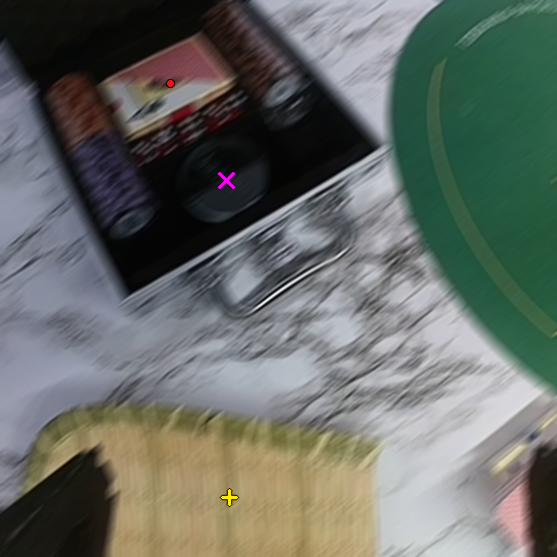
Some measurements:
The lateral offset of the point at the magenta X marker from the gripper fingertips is 2.4 inches to the left.
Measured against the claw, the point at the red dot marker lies left.
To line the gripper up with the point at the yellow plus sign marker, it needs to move 1.9 inches to the left.
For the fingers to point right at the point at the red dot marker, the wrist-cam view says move up.
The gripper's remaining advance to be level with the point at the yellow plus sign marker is 4.2 inches.
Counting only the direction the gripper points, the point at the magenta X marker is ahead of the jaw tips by 10.4 inches.
